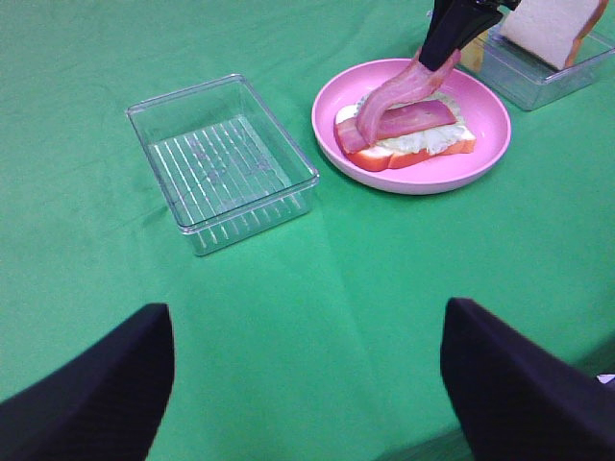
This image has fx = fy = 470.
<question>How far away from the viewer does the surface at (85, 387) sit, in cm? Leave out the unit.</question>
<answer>7.9</answer>
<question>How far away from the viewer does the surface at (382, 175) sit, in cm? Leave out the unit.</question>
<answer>49.2</answer>
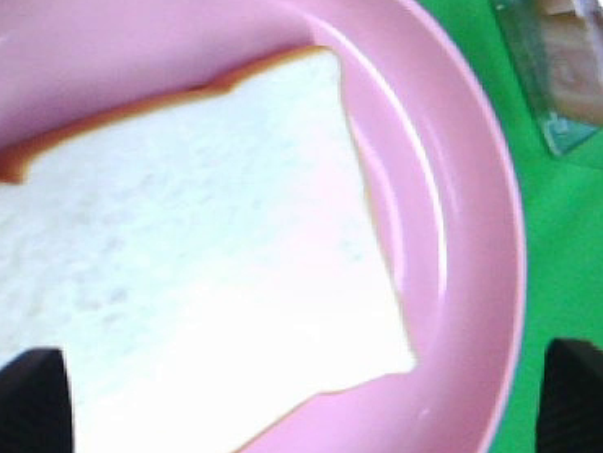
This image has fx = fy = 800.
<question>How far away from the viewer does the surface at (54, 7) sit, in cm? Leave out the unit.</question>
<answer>21.0</answer>
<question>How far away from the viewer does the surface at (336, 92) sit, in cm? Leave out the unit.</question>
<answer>24.4</answer>
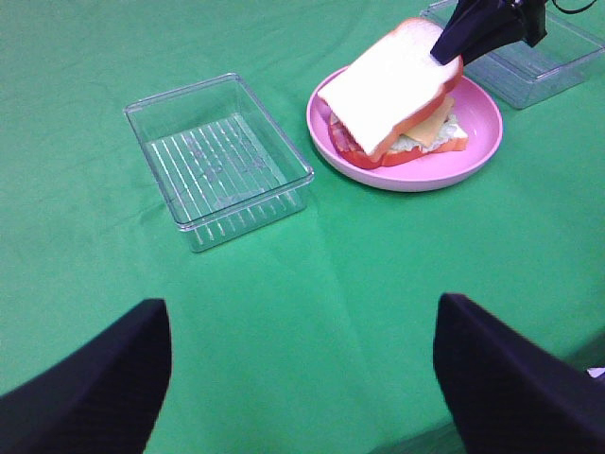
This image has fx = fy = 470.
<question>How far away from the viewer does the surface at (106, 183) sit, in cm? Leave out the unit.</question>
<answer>49.5</answer>
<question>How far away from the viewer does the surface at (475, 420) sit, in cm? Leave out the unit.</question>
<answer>9.9</answer>
